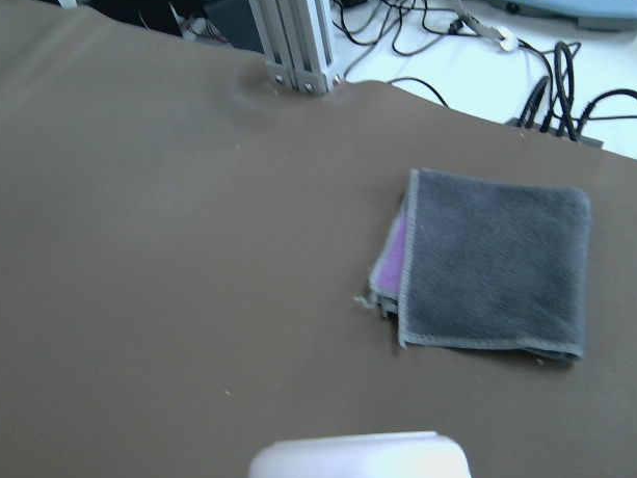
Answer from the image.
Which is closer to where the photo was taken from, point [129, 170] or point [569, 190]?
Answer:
Point [569, 190]
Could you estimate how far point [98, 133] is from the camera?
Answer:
18.8 inches
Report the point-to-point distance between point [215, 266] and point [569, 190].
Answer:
10.2 inches
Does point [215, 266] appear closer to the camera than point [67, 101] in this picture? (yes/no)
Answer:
Yes
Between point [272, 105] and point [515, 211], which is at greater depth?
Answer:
Point [272, 105]
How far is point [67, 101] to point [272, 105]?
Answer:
9.4 inches
